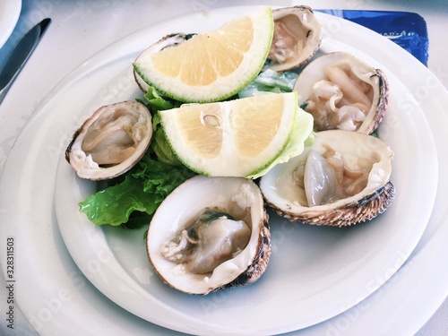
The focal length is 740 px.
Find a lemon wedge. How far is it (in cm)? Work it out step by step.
Position in the image: (237, 133)
Edge pixels: (168, 141), (311, 128)
Size in pixels = sqrt((311 - 168)^2 + (141 - 128)^2) = 144 px
Physical size: about 7.0 cm
Depth = focal length * physical size / size in pixels = 740 * 7.0 / 144 = 36.0 cm
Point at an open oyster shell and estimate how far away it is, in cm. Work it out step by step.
Position in the image: (333, 180)
Edge pixels: (263, 196), (391, 166)
Size in pixels = sqrt((391 - 263)^2 + (196 - 166)^2) = 131 px
Physical size: about 6.3 cm
Depth = focal length * physical size / size in pixels = 740 * 6.3 / 131 = 35.6 cm
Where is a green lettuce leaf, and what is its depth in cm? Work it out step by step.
Position in the image: (135, 194)
Edge pixels: (89, 219), (185, 168)
Size in pixels = sqrt((185 - 89)^2 + (219 - 168)^2) = 109 px
Physical size: about 5.5 cm
Depth = focal length * physical size / size in pixels = 740 * 5.5 / 109 = 37.3 cm
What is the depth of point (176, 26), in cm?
44.7
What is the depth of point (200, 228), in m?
0.35
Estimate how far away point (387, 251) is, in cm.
33.4
